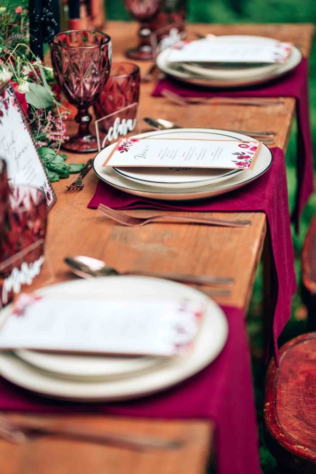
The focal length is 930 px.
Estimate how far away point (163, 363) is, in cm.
100.4
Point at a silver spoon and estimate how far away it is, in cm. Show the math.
Position in the image: (105, 271)
Endpoints: (64, 260), (232, 282)
Span in the image = sqrt((232 - 64)^2 + (282 - 260)^2) = 169 px
Real span ≈ 21.3 cm
Distance from the camera = focal length * real span / span in the image = 930 * 21.3 / 169 = 117.2 cm
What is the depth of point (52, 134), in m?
1.50
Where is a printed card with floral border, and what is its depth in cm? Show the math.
Position in the image: (184, 153)
Endpoints: (109, 154), (258, 153)
Span in the image = sqrt((258 - 109)^2 + (154 - 153)^2) = 149 px
Real span ≈ 21.8 cm
Distance from the camera = focal length * real span / span in the image = 930 * 21.8 / 149 = 136.1 cm
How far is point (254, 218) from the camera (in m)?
1.29
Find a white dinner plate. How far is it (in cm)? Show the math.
Position in the image: (187, 192)
Endpoints: (97, 175), (271, 161)
Span in the image = sqrt((271 - 97)^2 + (175 - 161)^2) = 175 px
Real span ≈ 25.1 cm
Distance from the camera = focal length * real span / span in the image = 930 * 25.1 / 175 = 133.4 cm
